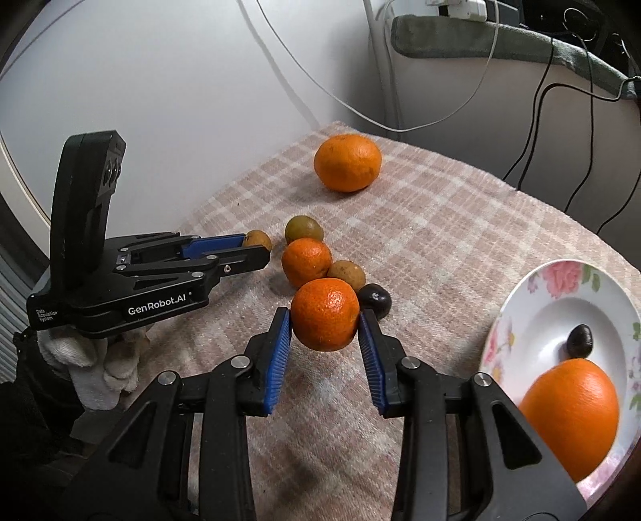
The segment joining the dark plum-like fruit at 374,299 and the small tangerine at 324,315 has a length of 2 inches.
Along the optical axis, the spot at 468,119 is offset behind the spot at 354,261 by 5 inches.
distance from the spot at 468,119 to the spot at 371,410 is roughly 17 inches
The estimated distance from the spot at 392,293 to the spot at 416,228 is 3 inches.
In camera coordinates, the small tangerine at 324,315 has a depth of 4 inches.
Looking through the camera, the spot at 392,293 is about 7 inches away.
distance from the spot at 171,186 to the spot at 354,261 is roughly 11 inches
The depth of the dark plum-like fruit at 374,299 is 6 inches.
